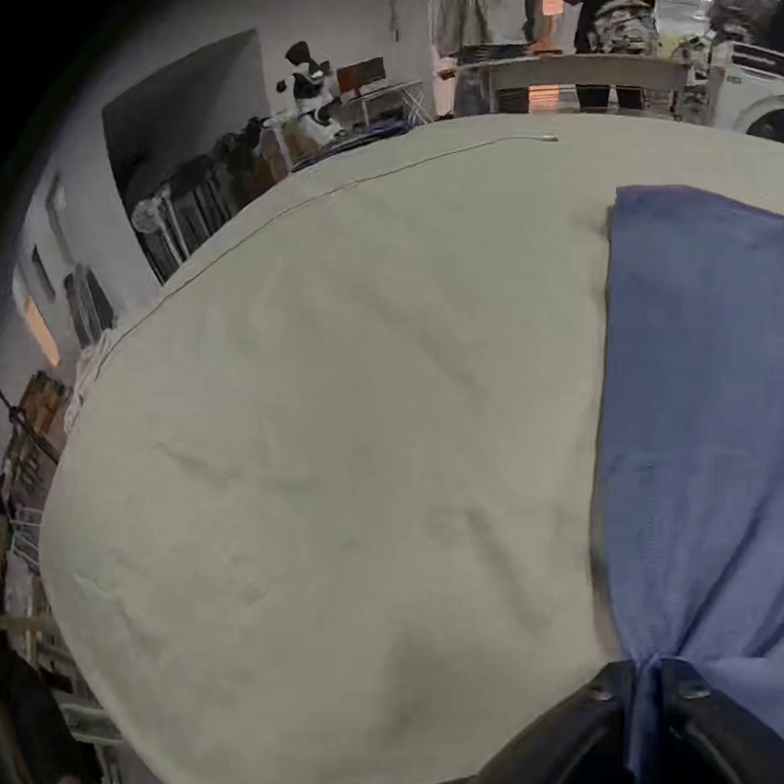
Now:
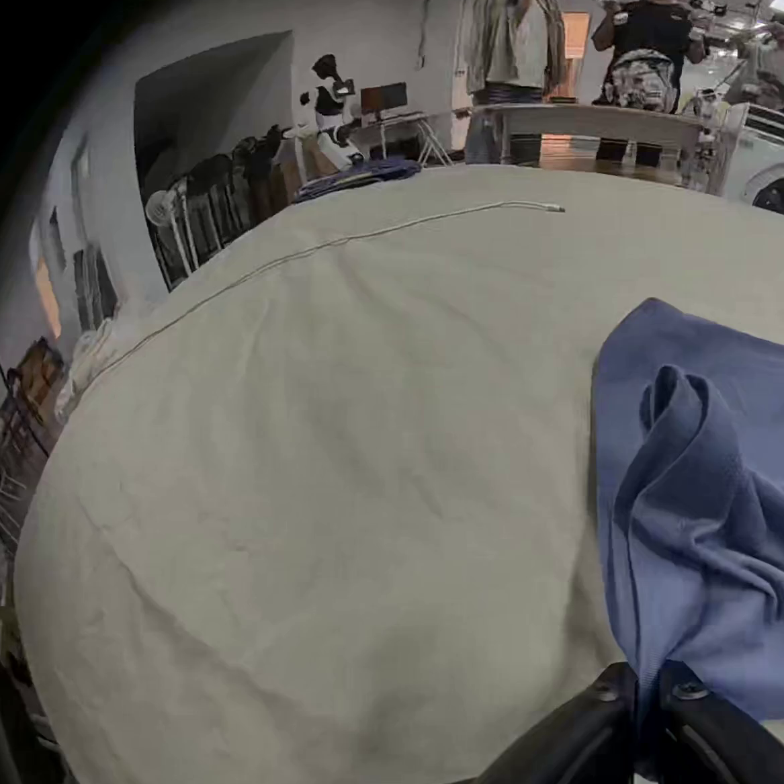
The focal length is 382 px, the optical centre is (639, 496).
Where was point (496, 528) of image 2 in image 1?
[512, 333]
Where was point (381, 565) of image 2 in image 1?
[411, 370]
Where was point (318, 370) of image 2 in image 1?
[350, 263]
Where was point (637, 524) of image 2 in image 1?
moved
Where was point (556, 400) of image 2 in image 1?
[561, 254]
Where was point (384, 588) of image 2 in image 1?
[413, 385]
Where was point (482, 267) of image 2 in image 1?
[488, 181]
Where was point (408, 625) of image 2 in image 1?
[432, 407]
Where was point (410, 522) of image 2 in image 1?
[438, 338]
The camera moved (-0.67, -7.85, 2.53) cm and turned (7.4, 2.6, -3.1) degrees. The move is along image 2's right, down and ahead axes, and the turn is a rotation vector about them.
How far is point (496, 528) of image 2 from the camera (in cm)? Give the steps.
Match in image 1: (512, 333)
Lens distortion: too large to triangulate
Estimated depth ≈ 16.2 cm
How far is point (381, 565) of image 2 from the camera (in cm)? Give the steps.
Match in image 1: (411, 370)
Lens distortion: too large to triangulate
Estimated depth ≈ 14.1 cm
